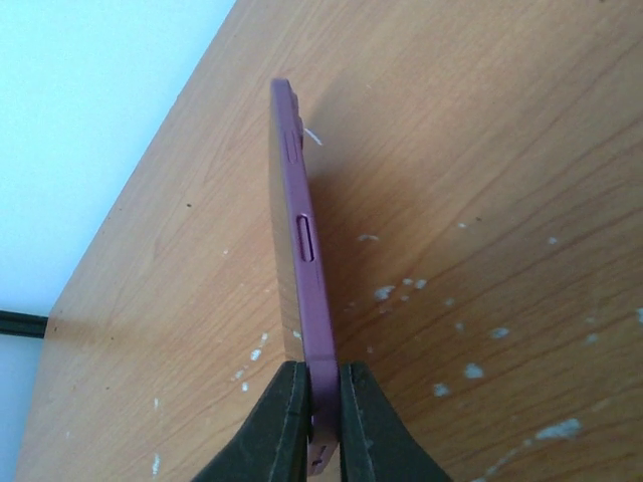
1. For the log: distance between the spot at x=536, y=96 and the spot at x=209, y=22 (millimetres)? Roughly is fine. Just the number.
393
2. How much farther away does the spot at x=387, y=168 sit than the spot at x=443, y=218 (millimetres)? Roughly is fine. Just the number.
29
3. Estimate how far the spot at x=443, y=218 lies from the spot at x=340, y=27 in the physical scene. (Unit: millimetres) Roughly is fine. Just the number.
153
4. Determine whether the spot at x=274, y=214 or the spot at x=51, y=155 is closer to the camera.
spot at x=274, y=214
5. How far is the spot at x=340, y=27 from me, looking through this camera (millimetres)? Roughly is fine. Just the number.
230
